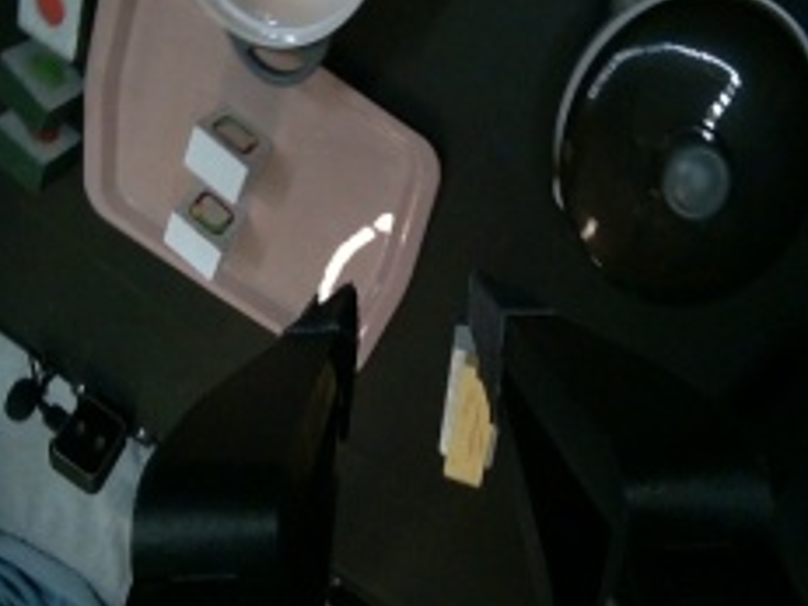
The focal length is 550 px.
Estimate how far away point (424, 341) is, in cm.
33.1
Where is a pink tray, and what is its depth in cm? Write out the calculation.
Location: (341, 169)
Edges: (90, 63), (408, 273)
Span in the image = sqrt((408 - 90)^2 + (273 - 63)^2) = 381 px
Real span ≈ 20.3 cm
Distance from the camera = focal length * real span / span in the image = 550 * 20.3 / 381 = 29.3 cm
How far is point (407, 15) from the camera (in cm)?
26.9
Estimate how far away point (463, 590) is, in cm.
40.0
